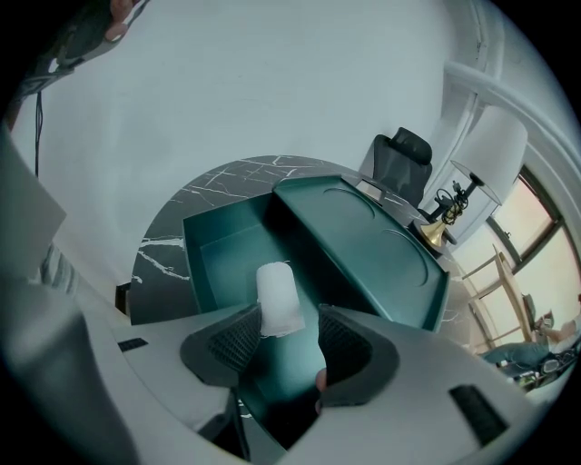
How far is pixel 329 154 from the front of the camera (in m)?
0.704

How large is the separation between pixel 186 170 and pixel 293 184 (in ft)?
1.658

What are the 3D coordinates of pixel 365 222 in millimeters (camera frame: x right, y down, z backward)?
(99, -15, -167)

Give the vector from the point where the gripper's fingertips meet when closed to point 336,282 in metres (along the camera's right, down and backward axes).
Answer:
(0.053, -0.003, -0.024)

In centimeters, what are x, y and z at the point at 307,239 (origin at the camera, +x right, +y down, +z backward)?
(1.9, 0.6, -15.1)

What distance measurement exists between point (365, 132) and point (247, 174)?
2.738 ft

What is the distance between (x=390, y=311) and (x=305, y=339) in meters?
0.088

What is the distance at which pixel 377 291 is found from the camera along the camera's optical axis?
105mm

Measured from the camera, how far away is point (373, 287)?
4.22 inches

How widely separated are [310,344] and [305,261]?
0.316 ft

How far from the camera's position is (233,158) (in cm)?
49.3

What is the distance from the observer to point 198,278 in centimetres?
11.1

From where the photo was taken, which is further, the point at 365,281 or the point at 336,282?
the point at 336,282

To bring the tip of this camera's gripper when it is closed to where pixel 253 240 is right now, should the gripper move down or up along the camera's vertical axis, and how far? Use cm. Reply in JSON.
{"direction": "up", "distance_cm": 4.4}

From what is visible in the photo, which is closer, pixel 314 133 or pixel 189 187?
pixel 189 187

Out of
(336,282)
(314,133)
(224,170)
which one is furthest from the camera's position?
(314,133)

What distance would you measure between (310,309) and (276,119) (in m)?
0.640

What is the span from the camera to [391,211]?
35.8cm

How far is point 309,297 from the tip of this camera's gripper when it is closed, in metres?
0.058

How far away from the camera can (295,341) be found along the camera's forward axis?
11.8cm

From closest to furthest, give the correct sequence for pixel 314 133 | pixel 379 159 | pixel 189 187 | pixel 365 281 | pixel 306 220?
pixel 365 281 < pixel 306 220 < pixel 189 187 < pixel 314 133 < pixel 379 159

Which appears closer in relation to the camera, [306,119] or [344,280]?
[344,280]

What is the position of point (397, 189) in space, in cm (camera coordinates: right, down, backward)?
(78.6, -33.1, -82.8)

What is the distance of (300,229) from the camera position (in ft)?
0.514

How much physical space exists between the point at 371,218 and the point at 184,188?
381mm

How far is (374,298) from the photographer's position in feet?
0.328

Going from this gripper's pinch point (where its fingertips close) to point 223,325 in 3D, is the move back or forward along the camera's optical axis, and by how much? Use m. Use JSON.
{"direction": "back", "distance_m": 0.045}
